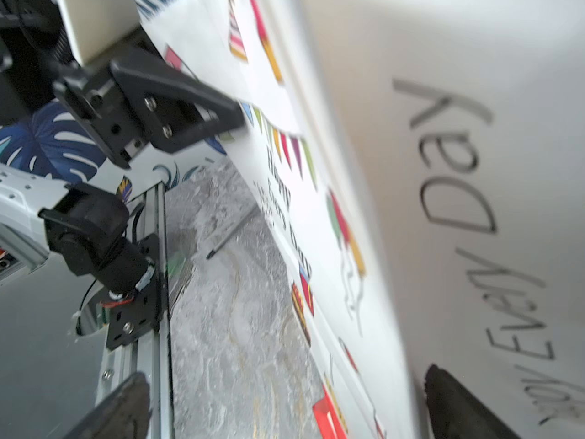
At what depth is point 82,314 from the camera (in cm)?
46.5

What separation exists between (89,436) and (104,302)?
1.437 feet

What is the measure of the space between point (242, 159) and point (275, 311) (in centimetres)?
19.0

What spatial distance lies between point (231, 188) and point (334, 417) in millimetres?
422

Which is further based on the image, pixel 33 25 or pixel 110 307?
pixel 110 307

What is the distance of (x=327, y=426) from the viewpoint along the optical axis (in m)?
0.24

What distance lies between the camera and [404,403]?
9.3cm

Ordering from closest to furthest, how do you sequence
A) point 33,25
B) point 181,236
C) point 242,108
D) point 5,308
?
point 242,108 → point 33,25 → point 181,236 → point 5,308

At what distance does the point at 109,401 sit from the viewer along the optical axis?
80 mm

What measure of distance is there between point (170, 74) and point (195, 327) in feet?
0.90

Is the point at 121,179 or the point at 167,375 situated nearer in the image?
the point at 167,375

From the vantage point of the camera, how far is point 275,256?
0.41 metres

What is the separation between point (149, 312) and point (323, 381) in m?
0.26

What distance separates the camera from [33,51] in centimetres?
22.6

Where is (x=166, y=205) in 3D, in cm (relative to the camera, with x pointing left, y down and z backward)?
(26.3, -2.9, -63.9)

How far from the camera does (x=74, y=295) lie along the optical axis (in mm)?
518

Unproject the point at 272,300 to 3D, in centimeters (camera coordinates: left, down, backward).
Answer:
(2.4, 8.6, -35.3)

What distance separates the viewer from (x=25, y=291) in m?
0.59

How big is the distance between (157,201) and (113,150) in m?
0.49

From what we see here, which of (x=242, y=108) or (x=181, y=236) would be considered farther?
(x=181, y=236)

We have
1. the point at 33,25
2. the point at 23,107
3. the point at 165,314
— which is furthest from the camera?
the point at 165,314

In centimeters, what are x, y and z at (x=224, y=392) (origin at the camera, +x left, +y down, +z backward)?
(6.6, 15.5, -29.7)

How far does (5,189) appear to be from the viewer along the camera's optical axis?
0.35 m
